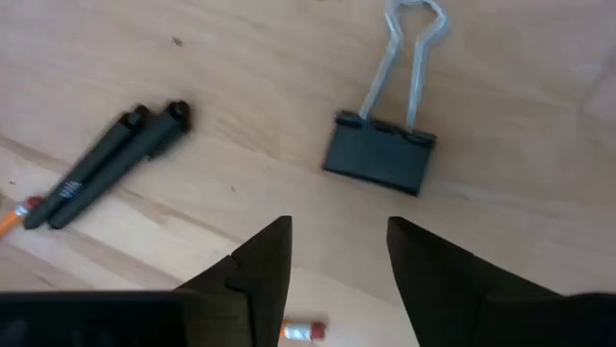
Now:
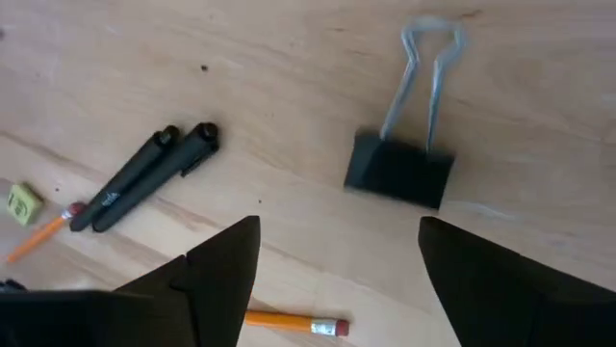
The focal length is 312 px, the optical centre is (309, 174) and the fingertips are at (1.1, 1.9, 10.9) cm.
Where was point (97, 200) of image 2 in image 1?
[56, 193]
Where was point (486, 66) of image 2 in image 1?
[467, 40]
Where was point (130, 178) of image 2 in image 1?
[94, 165]
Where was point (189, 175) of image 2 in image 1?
[156, 161]
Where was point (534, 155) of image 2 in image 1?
[514, 130]
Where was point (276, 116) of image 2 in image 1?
[253, 93]
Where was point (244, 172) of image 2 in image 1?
[217, 155]
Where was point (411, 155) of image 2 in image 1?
[391, 137]
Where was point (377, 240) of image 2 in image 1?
[354, 230]
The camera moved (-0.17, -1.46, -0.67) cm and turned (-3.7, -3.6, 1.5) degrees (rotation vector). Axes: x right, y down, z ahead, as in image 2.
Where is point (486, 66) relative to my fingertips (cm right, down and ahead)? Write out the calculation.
In image 1: (467, 40)
Lens distortion: small
Without the rotation = (467, 40) rotated by (3.7, 3.6, -1.5) degrees = (494, 5)
Parallax in y = 5 - 66 = -61 px
Pixels from centre = 5 - 174 = -169 px
Depth = (focal length * move down - pixels from centre * move ahead) / parallax = (312 * (-1.46) - (-169) * (-0.67)) / (-61) = (-455.52 - 113.23) / (-61) = -568.75 / (-61) = 9.3 cm
Right of the camera = (x - centre x) * depth / focal length = (486 - 309) * 9.3 / 312 = 5.3 cm
Down from the camera = (y - centre y) * depth / focal length = (66 - 174) * 9.3 / 312 = -3.2 cm
Offset = (right, down, depth) - fingertips = (5.3, -3.2, 9.3) - (1.1, 1.9, 10.9) = (4.2, -5.1, -1.6) cm
If I closed now, would that point be between the fingertips? no
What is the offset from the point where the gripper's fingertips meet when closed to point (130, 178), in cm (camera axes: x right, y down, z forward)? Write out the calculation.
In image 1: (94, 165)
Lens distortion: small
Without the rotation = (94, 165) rotated by (3.7, 3.6, -1.5) degrees = (121, 151)
Parallax in y = 151 - 178 = -27 px
Pixels from centre = 151 - 174 = -23 px
Depth = (focal length * move down - pixels from centre * move ahead) / parallax = (312 * (-1.46) - (-23) * (-0.67)) / (-27) = (-455.52 - 15.41) / (-27) = -470.93 / (-27) = 17.4 cm
Right of the camera = (x - centre x) * depth / focal length = (130 - 309) * 17.4 / 312 = -10.0 cm
Down from the camera = (y - centre y) * depth / focal length = (178 - 174) * 17.4 / 312 = 0.2 cm
Offset = (right, down, depth) - fingertips = (-10.0, 0.2, 17.4) - (1.1, 1.9, 10.9) = (-11.1, -1.7, 6.5) cm
If I closed now, would that point be between the fingertips? no
